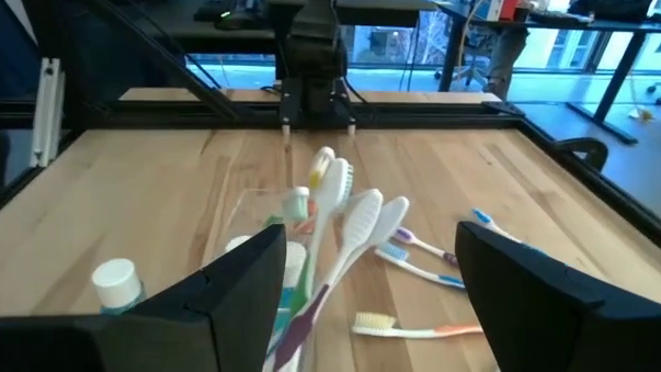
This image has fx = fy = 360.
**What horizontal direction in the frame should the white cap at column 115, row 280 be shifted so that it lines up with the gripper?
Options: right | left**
right

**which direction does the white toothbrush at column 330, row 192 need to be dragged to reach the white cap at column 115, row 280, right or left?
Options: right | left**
left

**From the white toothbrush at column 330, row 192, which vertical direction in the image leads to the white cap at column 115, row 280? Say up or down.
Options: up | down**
down

